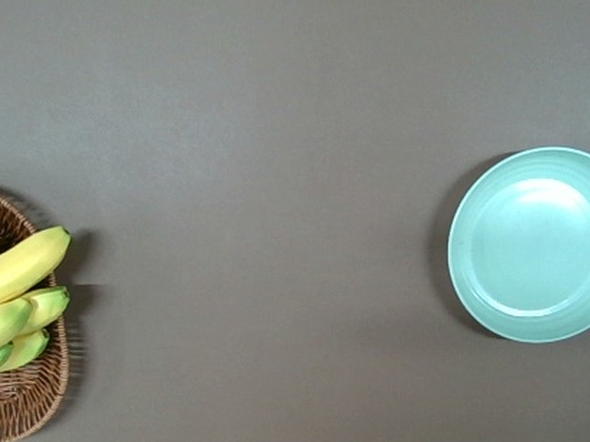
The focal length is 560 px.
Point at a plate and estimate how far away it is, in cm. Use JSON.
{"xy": [544, 236], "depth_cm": 57.6}
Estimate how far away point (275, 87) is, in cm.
54.5
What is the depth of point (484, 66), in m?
0.543
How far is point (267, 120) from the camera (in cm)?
55.1
